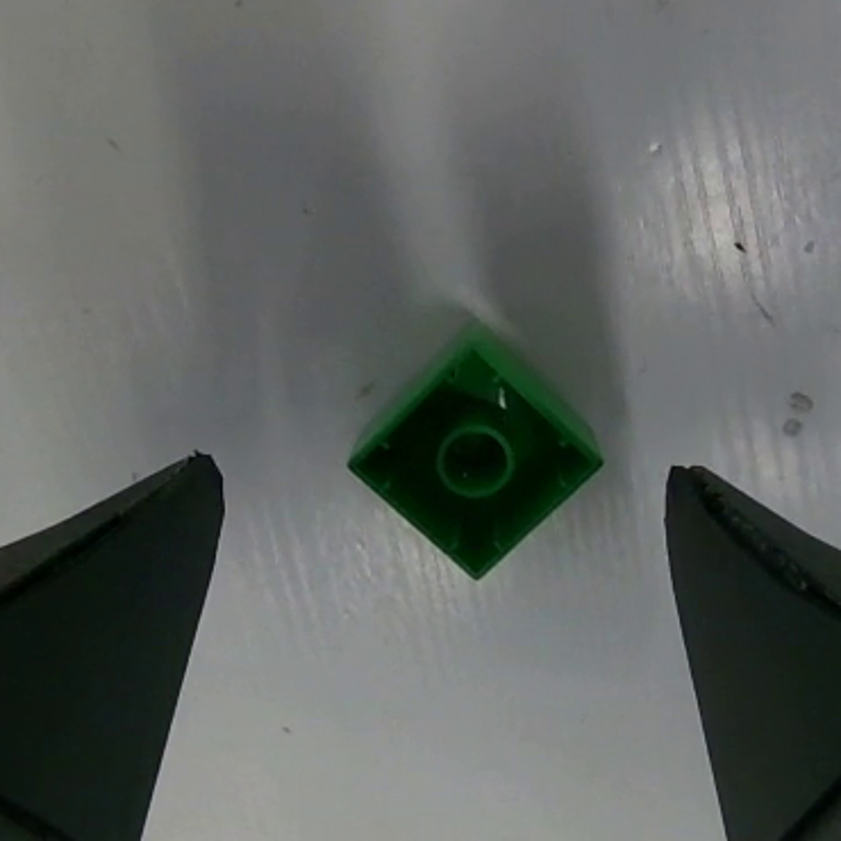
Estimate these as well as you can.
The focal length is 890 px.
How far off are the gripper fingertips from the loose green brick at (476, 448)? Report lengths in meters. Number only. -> 0.013
